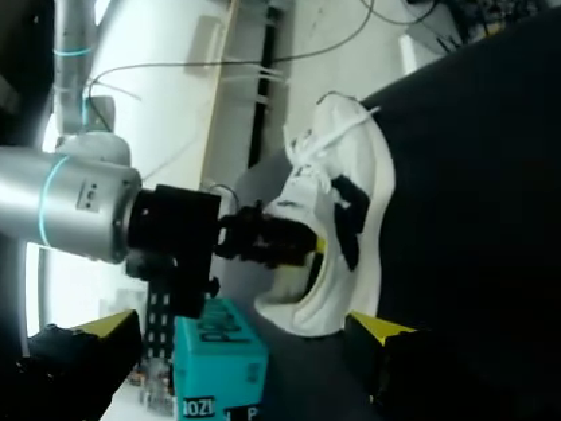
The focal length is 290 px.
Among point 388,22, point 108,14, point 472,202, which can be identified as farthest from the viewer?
point 108,14

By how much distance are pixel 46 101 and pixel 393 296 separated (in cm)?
351.6

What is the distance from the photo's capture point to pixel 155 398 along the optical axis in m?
2.702

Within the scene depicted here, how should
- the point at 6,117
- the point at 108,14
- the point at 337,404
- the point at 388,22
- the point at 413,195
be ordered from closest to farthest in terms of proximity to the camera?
the point at 413,195
the point at 337,404
the point at 388,22
the point at 6,117
the point at 108,14

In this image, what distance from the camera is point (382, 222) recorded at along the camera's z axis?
298mm

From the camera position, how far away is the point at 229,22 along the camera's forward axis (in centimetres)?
283.1

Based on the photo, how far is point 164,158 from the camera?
3.009 m

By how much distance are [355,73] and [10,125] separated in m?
3.456

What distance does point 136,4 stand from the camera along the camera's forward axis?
2.824 meters

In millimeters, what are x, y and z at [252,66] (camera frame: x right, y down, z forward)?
(-303, -1758, 3150)

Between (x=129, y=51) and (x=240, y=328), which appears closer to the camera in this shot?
(x=240, y=328)

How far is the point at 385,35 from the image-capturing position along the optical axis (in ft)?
4.592

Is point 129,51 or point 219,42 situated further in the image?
point 219,42

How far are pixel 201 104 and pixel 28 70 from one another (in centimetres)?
225.0

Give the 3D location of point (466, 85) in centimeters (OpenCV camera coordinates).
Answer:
(17.3, -11.1, 20.0)

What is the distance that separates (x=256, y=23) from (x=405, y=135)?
399.4 centimetres

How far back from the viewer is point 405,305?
0.245m

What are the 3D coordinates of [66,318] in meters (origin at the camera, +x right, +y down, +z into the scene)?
(-2.503, 1.319, 2.505)

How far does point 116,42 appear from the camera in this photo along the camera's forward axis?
275.7 cm

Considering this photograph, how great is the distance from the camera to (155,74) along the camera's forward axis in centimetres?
297.7

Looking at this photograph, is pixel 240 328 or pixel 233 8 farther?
pixel 233 8

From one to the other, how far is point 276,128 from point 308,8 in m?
1.445

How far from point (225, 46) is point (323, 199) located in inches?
124.68
